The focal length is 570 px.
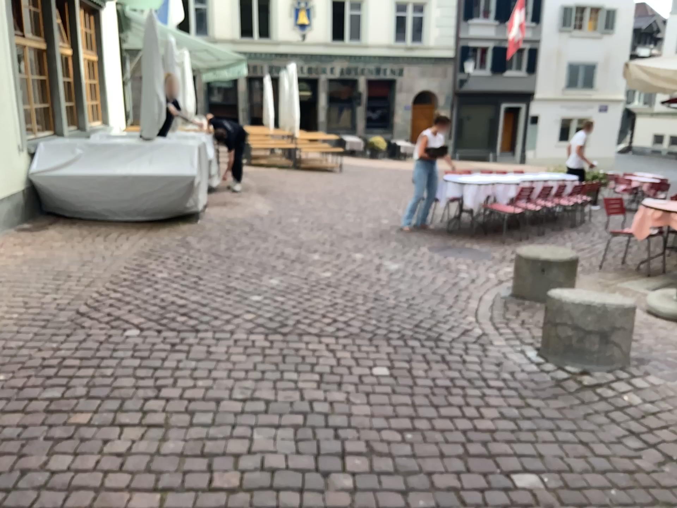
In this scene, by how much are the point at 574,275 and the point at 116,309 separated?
359cm

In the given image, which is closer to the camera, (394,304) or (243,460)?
(243,460)

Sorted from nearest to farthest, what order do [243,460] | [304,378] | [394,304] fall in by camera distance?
[243,460], [304,378], [394,304]

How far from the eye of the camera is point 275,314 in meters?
3.98

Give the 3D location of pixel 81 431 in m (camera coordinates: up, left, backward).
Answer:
(-0.75, 1.07, -2.41)

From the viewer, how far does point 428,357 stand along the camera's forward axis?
3.42 m

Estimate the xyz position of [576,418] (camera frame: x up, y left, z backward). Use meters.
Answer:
(-0.79, -1.17, -2.73)

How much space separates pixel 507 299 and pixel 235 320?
2.34 m

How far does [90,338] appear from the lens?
3363mm

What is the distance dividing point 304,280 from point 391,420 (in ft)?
7.69

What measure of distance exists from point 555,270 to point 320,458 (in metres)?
3.12

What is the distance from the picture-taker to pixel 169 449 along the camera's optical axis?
2301 millimetres

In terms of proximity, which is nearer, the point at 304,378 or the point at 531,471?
the point at 531,471

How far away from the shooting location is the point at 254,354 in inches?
129

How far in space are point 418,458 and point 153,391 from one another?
1310 mm

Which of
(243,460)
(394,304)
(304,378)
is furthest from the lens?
(394,304)

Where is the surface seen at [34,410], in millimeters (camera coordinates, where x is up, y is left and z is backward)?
(-705, 1351, -2568)

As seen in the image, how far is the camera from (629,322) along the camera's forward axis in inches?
126

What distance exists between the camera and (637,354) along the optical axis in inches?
139

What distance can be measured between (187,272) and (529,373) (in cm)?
292

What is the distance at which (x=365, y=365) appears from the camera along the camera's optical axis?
10.7 feet

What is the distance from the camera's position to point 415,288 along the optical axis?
4898 millimetres

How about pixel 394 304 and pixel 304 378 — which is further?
pixel 394 304
